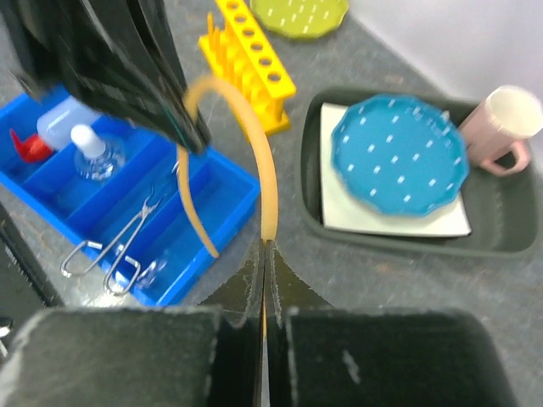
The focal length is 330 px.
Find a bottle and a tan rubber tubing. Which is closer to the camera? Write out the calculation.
Bottle: pixel (98, 157), depth ≈ 43.6 cm
Tan rubber tubing: pixel (206, 84), depth ≈ 18.0 cm
Depths: 18.0 < 43.6
Closer: tan rubber tubing
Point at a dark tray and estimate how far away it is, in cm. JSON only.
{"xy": [502, 205], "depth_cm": 51.7}
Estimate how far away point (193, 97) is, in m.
0.195
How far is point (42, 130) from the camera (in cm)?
46.5
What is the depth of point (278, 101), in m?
0.496
